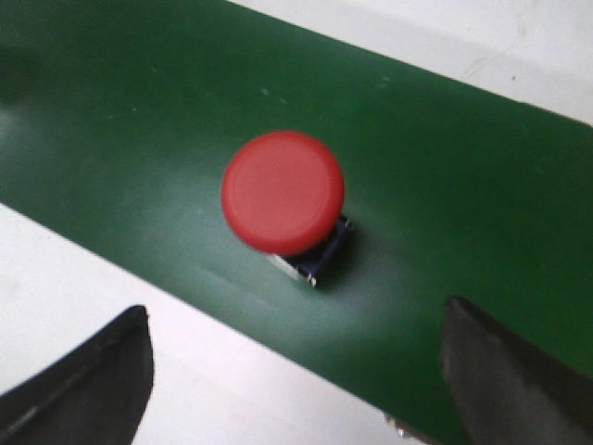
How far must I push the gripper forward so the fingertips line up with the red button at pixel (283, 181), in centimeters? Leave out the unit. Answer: 2.0
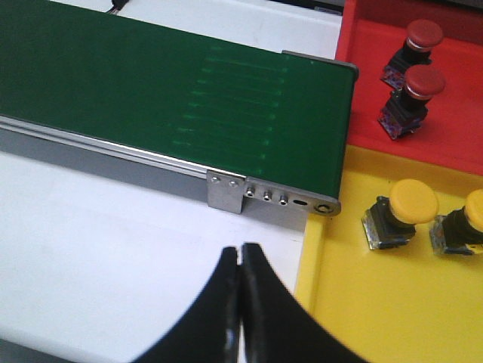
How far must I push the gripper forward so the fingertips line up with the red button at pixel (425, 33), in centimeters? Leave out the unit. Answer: 32.1
